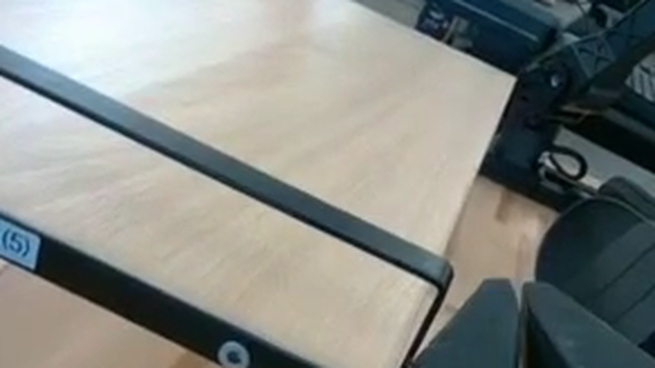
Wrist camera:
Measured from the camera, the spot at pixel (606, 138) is 39in away.
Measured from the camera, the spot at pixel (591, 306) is 18in away.
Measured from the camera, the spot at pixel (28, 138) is 9in away.
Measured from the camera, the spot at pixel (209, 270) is 8in away.
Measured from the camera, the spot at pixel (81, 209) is 8in away.
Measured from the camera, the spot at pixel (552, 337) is 3in away.
